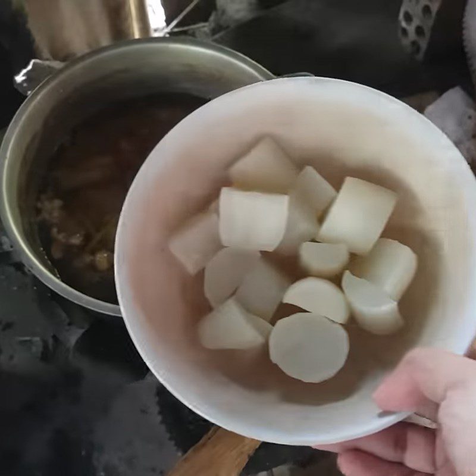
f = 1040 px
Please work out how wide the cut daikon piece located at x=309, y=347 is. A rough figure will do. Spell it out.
four centimetres

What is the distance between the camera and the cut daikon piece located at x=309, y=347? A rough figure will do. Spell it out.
fifty-five centimetres

